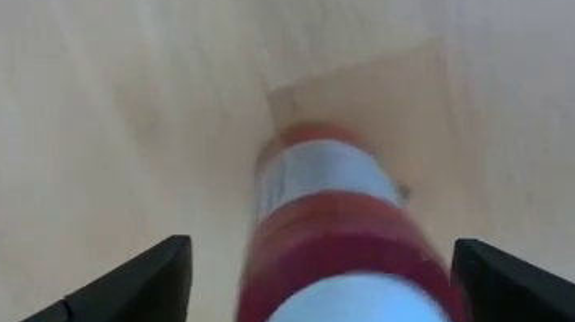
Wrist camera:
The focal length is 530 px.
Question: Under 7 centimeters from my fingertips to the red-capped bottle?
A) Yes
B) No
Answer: A)

